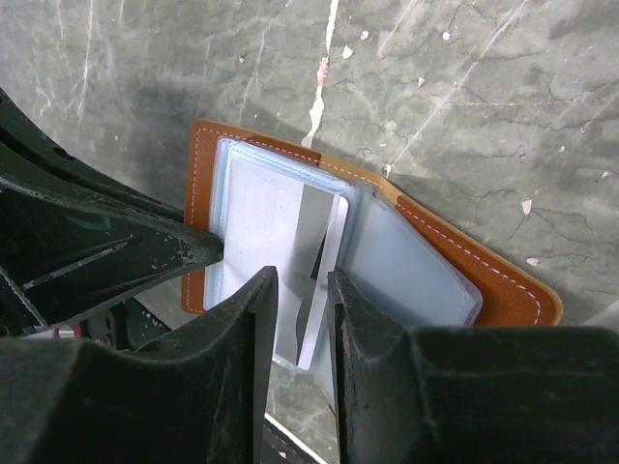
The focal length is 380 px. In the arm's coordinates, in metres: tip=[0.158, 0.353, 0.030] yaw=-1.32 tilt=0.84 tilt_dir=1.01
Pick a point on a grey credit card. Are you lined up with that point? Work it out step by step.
Grey credit card: at (321, 256)
Going straight down, the gripper lands at: (312, 270)
Gap right in the picture ≈ 0.005 m
Gap up in the picture ≈ 0.007 m
Picture right, in the arm's axes = (cos(yaw), sin(yaw)) = (cos(-1.32), sin(-1.32)) = (0.248, -0.969)
Picture up, in the arm's axes = (-sin(yaw), cos(yaw)) = (0.969, 0.248)
Move = gap right × picture right + gap up × picture up = 0.005 × (0.248, -0.969) + 0.007 × (0.969, 0.248) = (0.008, -0.003) m
New position = tip + move = (0.158, 0.353) + (0.008, -0.003) = (0.166, 0.350) m
Distance to move = √(0.008² + (-0.003)²) = 0.009 m
Lined up (within 0.02 m)? 0.009 < 0.02, so yes
